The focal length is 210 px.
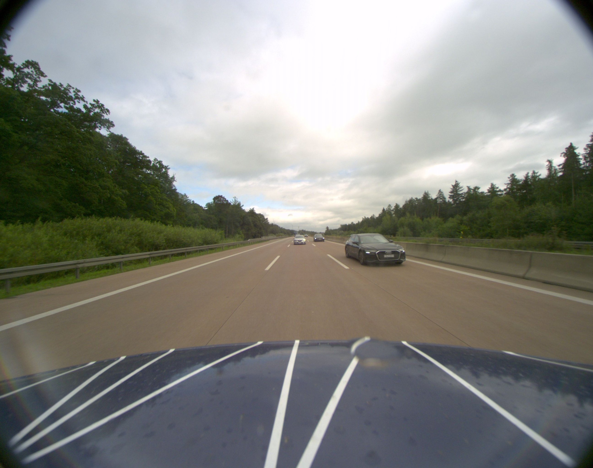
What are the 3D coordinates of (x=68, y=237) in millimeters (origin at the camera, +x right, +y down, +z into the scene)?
(-16004, 117, 14557)

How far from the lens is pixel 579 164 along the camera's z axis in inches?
2042

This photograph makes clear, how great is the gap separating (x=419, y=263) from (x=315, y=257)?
6.04 metres

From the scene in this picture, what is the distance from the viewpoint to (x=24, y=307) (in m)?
5.44

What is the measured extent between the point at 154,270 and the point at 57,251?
19.3 feet

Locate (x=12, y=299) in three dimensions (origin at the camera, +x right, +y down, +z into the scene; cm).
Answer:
(-836, 186, 610)

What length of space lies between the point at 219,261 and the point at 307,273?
7.38m

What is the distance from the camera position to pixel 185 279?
850cm

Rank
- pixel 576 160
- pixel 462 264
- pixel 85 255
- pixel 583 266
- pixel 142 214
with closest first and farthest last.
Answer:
pixel 583 266
pixel 462 264
pixel 85 255
pixel 142 214
pixel 576 160

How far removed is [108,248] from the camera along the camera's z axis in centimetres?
1491

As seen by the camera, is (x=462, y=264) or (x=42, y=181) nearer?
(x=462, y=264)

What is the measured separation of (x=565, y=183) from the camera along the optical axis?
54923 mm

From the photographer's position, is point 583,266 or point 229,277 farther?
point 229,277

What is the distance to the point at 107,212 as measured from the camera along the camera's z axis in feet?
104

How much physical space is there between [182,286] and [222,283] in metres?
1.29

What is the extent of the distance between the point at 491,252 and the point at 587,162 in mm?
81405

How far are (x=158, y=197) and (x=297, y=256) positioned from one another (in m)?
37.7

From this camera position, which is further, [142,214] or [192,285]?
[142,214]

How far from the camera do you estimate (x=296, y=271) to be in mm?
9288

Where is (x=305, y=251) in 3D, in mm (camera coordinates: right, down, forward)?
(736, 1383, 19477)

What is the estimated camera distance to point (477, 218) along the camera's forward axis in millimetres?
52191

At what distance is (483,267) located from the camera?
7553 mm

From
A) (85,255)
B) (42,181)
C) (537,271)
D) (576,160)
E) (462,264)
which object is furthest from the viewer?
(576,160)
